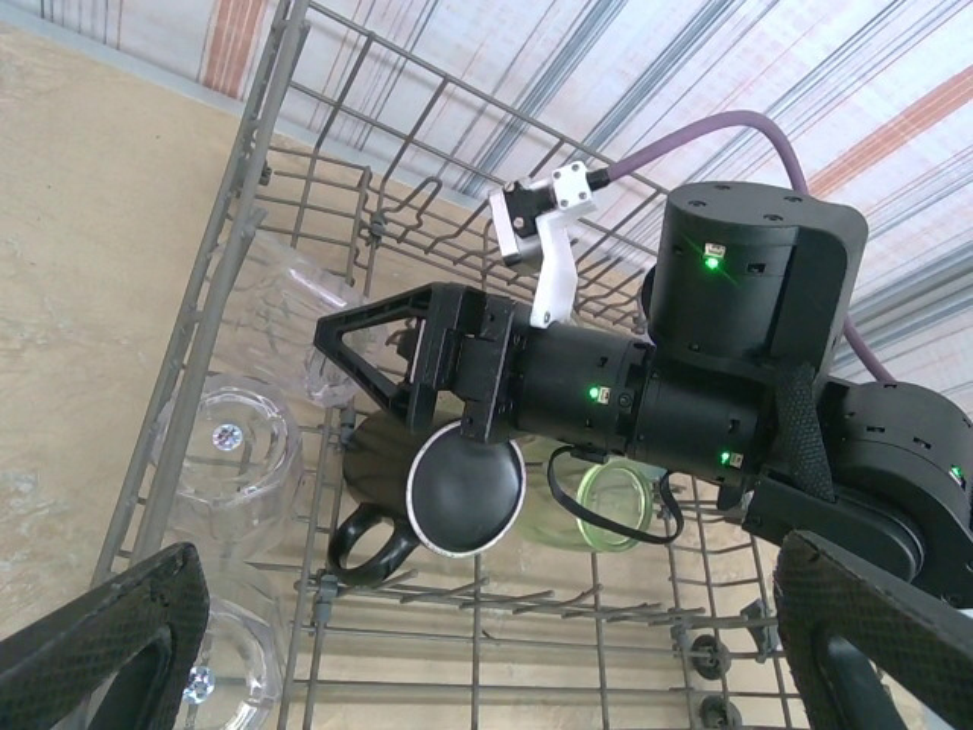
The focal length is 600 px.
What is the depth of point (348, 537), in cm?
36.8
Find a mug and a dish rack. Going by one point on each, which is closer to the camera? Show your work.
Mug: at (447, 490), depth ≈ 33.3 cm
Dish rack: at (522, 634), depth ≈ 45.4 cm
Compare the depths: 33.3 < 45.4
Closer: mug
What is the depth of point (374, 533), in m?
0.427
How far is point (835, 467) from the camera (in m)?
0.224
